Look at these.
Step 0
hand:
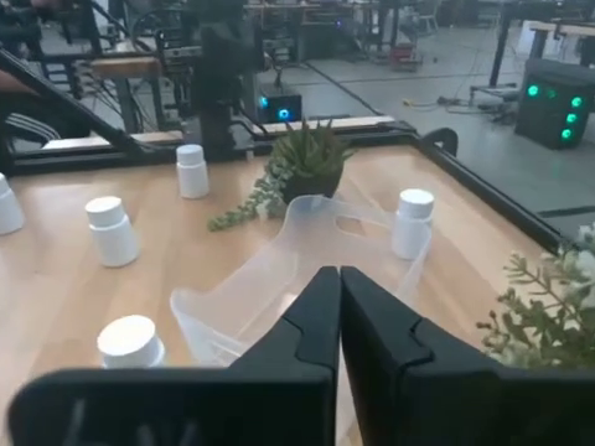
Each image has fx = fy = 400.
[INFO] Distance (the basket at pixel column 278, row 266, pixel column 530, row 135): 12.2 ft
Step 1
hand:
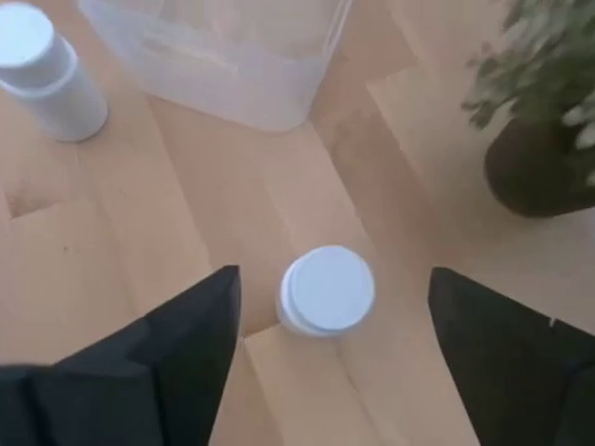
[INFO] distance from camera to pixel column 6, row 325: 0.7 ft
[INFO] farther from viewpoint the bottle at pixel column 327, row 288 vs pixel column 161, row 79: pixel column 161, row 79
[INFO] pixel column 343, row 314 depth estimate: 0.5 ft
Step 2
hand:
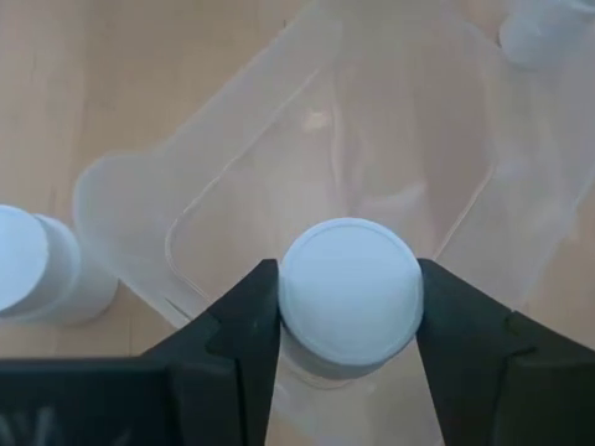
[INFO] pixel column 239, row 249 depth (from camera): 0.7 ft
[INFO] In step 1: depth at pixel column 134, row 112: 0.8 ft
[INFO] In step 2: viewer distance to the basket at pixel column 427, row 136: 0.8 ft
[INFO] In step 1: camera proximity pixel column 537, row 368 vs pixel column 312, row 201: pixel column 537, row 368
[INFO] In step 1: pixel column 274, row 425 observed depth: 0.7 ft
